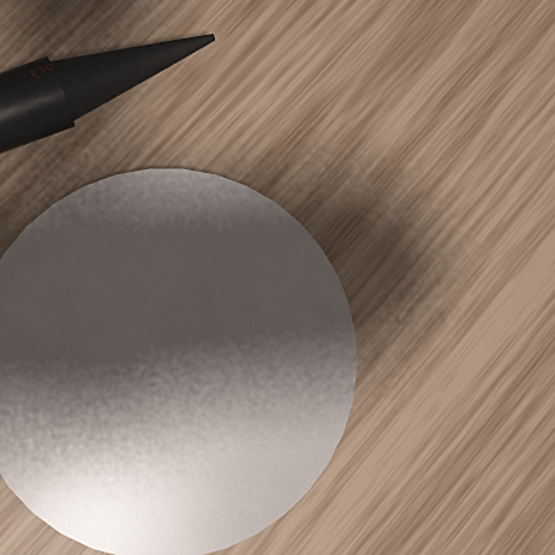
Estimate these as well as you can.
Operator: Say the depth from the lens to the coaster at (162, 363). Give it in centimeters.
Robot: 18.6
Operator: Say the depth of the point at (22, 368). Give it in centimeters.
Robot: 18.0
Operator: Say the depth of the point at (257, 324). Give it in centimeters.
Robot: 19.0
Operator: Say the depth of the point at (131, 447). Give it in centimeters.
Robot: 18.3
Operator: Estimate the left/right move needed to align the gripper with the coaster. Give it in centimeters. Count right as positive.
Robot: -2.0
